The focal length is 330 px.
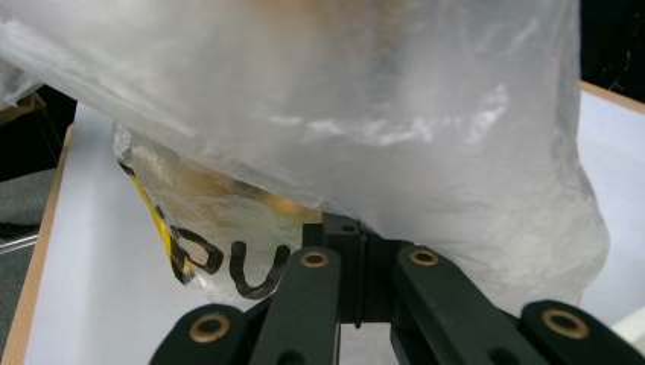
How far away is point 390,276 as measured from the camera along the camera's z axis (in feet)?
0.271

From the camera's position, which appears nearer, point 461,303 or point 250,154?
point 461,303

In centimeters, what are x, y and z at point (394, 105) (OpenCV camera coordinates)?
(2.1, -2.2, 9.6)

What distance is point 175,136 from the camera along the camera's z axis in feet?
0.355

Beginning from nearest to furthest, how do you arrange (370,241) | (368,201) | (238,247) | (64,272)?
1. (370,241)
2. (368,201)
3. (238,247)
4. (64,272)

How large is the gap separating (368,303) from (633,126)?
1.197 feet

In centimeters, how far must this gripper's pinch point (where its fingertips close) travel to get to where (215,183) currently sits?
4.8

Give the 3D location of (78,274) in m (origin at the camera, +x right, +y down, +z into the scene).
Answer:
(-0.150, 0.057, 0.203)

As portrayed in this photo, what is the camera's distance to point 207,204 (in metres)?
0.123

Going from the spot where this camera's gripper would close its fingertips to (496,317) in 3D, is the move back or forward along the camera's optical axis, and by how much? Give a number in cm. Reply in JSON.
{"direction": "back", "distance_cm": 5.8}

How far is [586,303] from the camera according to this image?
17.9 centimetres

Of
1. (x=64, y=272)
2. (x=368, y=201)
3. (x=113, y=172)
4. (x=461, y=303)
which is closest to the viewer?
(x=461, y=303)

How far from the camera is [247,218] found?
0.127m

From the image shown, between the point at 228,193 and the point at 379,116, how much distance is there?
0.202 ft

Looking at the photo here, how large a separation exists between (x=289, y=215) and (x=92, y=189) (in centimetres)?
21.9

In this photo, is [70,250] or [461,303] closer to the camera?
[461,303]

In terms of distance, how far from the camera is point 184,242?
0.135 m

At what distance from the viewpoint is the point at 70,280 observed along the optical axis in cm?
20.0

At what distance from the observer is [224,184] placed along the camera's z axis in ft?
0.396

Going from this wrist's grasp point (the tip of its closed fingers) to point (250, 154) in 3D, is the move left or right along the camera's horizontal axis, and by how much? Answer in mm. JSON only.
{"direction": "left", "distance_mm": 33}

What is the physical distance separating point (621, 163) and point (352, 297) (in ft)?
0.988

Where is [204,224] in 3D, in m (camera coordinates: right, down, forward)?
(-0.045, 0.016, 0.128)

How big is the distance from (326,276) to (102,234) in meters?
0.222

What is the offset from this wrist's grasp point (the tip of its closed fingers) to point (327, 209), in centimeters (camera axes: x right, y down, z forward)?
(-0.7, 0.3, 0.2)

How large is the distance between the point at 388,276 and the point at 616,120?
36.1 cm

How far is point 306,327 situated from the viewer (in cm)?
5.2

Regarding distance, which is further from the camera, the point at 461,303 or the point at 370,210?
the point at 370,210
